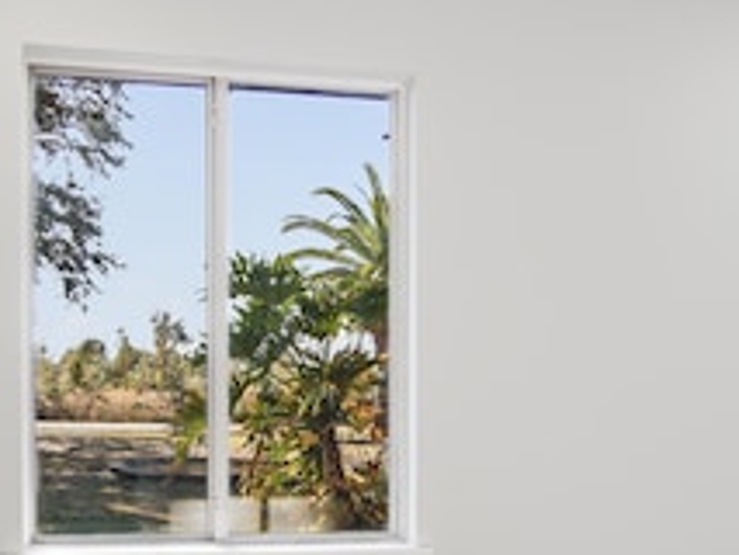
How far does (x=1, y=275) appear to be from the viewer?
2934mm

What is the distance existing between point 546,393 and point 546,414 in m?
0.07

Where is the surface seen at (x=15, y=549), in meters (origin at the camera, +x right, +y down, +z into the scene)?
(-1.06, 0.82, 2.86)

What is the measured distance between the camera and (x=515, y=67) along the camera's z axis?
3.52m

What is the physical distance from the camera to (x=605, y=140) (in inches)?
141

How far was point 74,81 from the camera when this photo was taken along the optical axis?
322 cm

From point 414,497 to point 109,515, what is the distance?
3.25 ft

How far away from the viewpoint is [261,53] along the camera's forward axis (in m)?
3.26

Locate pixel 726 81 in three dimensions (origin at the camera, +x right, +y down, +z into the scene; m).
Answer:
(1.23, -0.67, 3.75)

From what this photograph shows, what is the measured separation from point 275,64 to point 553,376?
138cm

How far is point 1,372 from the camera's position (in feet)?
9.55

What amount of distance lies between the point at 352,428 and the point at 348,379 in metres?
0.17

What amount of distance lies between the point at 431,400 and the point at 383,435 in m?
0.24

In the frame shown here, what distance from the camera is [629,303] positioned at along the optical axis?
3.56 meters

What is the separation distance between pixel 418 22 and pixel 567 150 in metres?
0.66

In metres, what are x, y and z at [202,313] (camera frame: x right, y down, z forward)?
(-0.56, 0.13, 3.27)

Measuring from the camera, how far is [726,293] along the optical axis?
3.67m

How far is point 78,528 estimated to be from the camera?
3070mm
